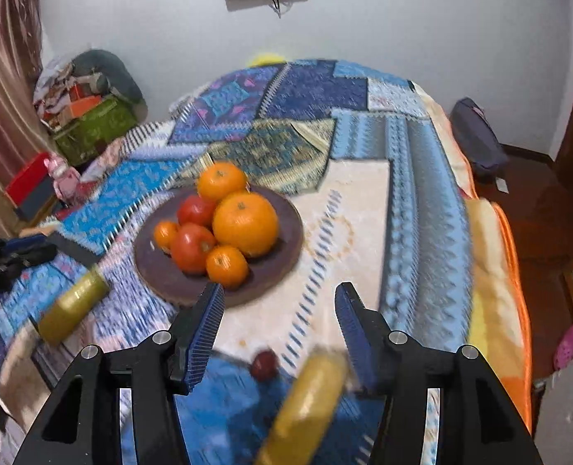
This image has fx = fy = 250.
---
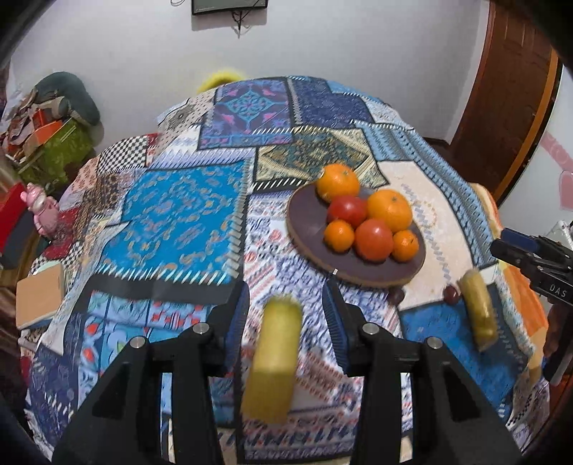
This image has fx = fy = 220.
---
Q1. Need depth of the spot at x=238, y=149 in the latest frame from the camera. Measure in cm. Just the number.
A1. 41.6

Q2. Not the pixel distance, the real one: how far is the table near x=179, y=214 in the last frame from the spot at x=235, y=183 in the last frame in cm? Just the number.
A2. 10.8

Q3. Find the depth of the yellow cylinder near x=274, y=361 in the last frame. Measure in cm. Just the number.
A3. 14.8

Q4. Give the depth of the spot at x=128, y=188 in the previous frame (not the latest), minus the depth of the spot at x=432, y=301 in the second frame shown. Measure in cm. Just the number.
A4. 17.8

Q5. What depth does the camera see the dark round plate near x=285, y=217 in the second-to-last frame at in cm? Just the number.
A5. 29.2

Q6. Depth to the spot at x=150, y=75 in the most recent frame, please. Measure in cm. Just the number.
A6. 85.8

